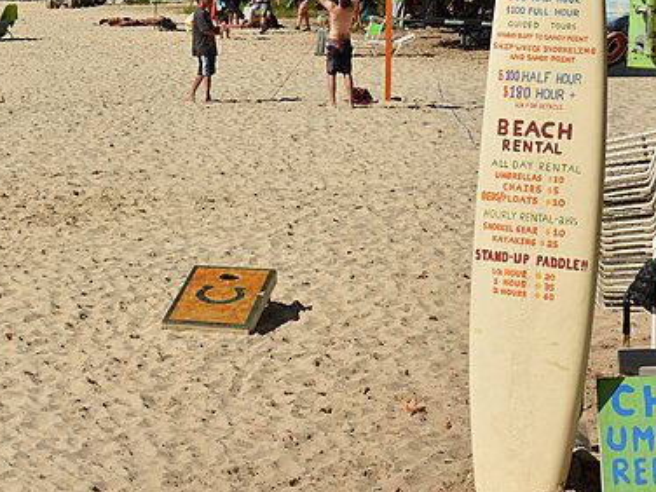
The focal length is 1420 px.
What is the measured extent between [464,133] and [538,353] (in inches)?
438

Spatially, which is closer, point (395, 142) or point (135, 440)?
point (135, 440)

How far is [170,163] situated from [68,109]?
17.4 ft

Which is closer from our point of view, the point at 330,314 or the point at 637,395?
the point at 637,395

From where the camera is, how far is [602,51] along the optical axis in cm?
699

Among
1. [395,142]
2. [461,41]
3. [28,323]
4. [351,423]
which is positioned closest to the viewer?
[351,423]

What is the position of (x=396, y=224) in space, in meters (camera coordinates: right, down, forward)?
(0.62, -0.20, 13.06)

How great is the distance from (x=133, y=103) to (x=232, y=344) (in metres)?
12.0

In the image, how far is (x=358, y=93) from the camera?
20.5 meters

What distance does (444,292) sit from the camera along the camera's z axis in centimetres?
1099

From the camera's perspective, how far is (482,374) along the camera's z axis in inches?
288

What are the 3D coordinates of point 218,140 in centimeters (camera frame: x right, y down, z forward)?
(-136, -132, 1770)

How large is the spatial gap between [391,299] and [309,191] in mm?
3863

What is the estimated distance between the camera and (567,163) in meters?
7.09

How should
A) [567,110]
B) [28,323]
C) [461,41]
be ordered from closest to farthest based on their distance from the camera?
1. [567,110]
2. [28,323]
3. [461,41]

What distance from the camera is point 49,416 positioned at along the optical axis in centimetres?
856

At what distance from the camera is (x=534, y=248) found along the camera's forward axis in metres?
7.16

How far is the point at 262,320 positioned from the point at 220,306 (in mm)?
350

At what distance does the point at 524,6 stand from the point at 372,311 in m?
3.94

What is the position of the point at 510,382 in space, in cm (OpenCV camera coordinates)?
(90, 68, 722)

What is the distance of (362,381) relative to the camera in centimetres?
925

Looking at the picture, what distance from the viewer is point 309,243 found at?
40.6 feet

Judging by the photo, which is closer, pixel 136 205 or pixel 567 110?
pixel 567 110
